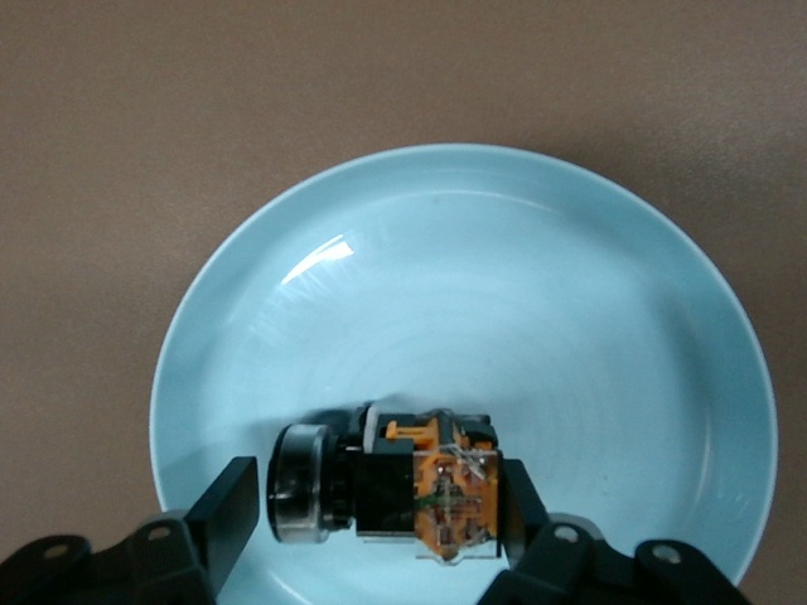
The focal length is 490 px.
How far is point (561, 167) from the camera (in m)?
0.13
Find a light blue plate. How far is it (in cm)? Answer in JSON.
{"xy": [469, 277], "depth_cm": 14.8}
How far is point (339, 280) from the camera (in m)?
0.15
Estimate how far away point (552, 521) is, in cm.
12.6
